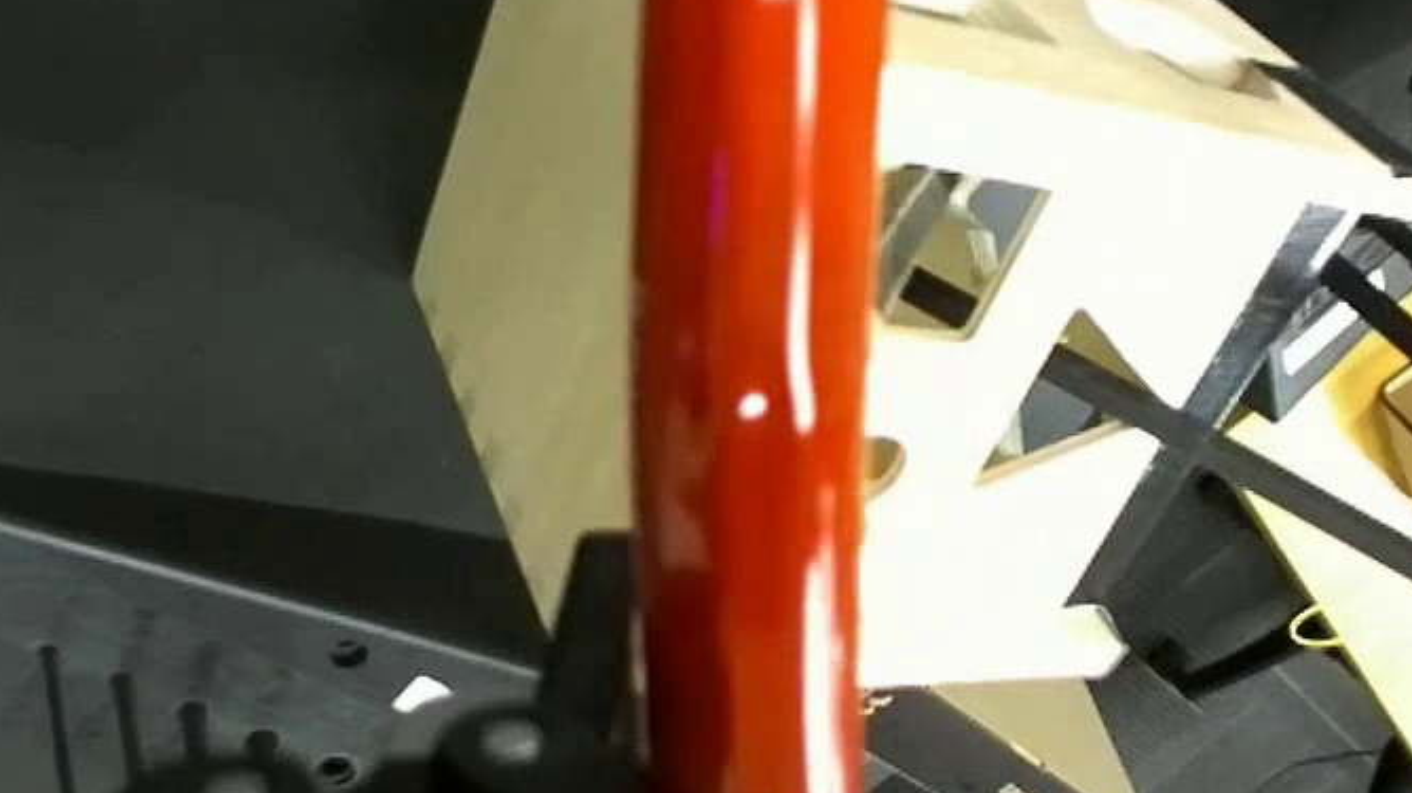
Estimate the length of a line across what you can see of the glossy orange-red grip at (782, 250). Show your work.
Real size ≈ 1.7 cm
Edge pixels: (636, 245), (872, 254)
Apparent size = √((872 − 636)² + (254 − 245)²) = 236 px
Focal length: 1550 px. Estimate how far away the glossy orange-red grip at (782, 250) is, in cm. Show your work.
Distance = focal length × real size ÷ apparent size = 1550 × 1.7 ÷ 236 = 11.2 cm
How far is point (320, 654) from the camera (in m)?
0.423
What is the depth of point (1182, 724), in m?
2.064
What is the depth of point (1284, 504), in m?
0.313
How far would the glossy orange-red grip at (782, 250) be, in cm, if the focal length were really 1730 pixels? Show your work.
Distance = focal length × real size ÷ apparent size = 1730 × 1.7 ÷ 236 = 12.5 cm
